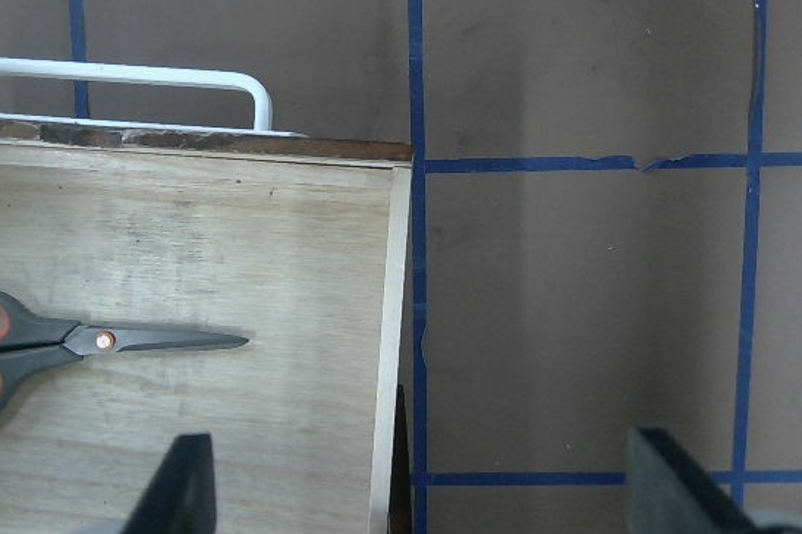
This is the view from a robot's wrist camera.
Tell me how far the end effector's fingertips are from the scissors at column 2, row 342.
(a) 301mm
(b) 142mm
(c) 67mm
a
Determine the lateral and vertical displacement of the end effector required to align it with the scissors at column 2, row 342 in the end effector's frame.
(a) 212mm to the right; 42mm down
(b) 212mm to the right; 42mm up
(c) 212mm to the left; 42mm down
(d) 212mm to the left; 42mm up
c
